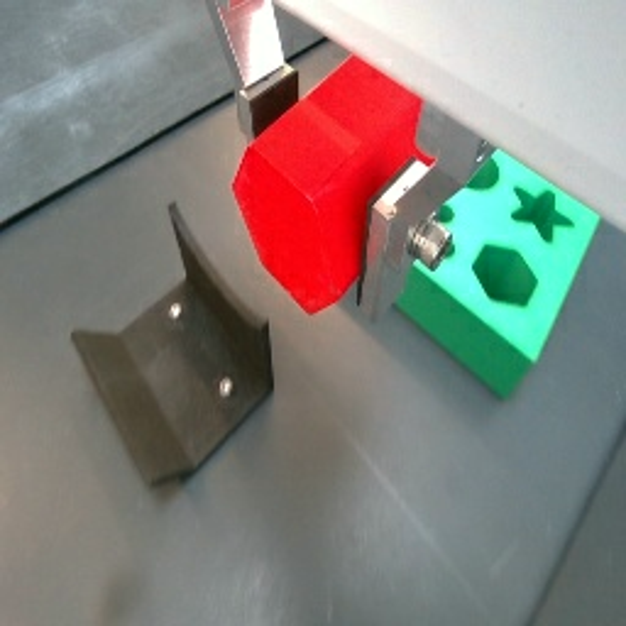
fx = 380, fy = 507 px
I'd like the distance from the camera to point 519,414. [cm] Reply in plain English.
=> The distance between the lens and point 519,414 is 31.0 cm.
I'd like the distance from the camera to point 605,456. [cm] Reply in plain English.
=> The distance between the lens and point 605,456 is 29.6 cm.
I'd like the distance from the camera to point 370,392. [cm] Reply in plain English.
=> The distance between the lens and point 370,392 is 31.7 cm.
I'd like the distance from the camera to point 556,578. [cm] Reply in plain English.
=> The distance between the lens and point 556,578 is 25.1 cm.
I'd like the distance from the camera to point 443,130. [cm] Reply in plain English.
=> The distance between the lens and point 443,130 is 9.3 cm.
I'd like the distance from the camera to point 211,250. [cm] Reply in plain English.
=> The distance between the lens and point 211,250 is 38.2 cm.
